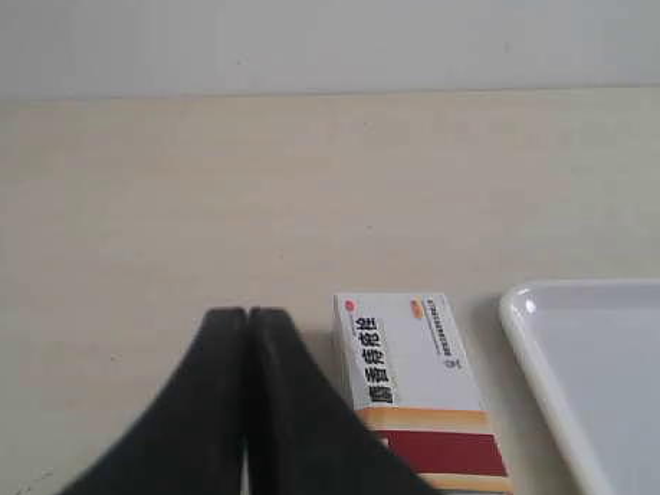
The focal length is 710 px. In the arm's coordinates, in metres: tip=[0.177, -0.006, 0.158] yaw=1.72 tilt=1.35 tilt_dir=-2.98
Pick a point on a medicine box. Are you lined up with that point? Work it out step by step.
Medicine box: at (419, 387)
Going straight down, the gripper lands: below the image
Error right in the image ≈ 0.068 m
Error up in the image ≈ 0.130 m
Image right, in the arm's axes = (cos(yaw), sin(yaw)) = (cos(1.72), sin(1.72)) = (-0.149, 0.989)
Image up, in the arm's axes = (-sin(yaw), cos(yaw)) = (-0.989, -0.149)
Move = error right · image right + error up · image up = 0.068 · (-0.149, 0.989) + 0.130 · (-0.989, -0.149) = (-0.139, 0.048) m
Target = tip + move = (0.177, -0.006) + (-0.139, 0.048) = (0.038, 0.042) m
Distance to move = √((-0.139)² + 0.048²) = 0.147 m
Lined up (within 0.02 m)? 0.147 ≥ 0.02, so no
